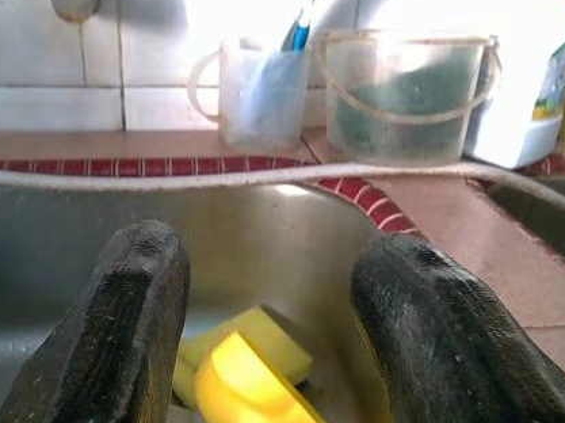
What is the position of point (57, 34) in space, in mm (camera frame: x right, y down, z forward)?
(-175, -138, 408)

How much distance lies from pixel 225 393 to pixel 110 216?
0.167 m

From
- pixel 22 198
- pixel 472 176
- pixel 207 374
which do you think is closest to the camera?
pixel 207 374

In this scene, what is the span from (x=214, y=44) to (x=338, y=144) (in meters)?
0.136

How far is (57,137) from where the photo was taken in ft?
1.394

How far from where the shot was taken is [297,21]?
0.377 meters

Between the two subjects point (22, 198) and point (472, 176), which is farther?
point (472, 176)

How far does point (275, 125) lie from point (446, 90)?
0.121 meters

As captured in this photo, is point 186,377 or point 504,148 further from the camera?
point 504,148

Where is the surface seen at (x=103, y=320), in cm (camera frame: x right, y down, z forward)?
(-2.2, 1.3, 6.5)

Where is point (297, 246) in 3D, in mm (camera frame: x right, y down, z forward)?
(11, 26, 415)

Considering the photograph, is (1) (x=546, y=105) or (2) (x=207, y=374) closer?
(2) (x=207, y=374)

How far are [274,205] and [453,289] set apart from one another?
32.7 cm

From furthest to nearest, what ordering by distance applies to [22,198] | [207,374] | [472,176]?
[472,176]
[22,198]
[207,374]

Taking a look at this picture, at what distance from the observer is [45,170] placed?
14.68 inches

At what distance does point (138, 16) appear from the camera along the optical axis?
0.417m

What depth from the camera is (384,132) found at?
378 mm

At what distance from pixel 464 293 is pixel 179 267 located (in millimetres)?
45

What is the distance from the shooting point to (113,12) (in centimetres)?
41.1

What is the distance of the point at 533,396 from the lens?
0.204 feet

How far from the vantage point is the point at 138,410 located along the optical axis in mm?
59

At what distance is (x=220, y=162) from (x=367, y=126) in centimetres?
11.1

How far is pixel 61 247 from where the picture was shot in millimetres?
387
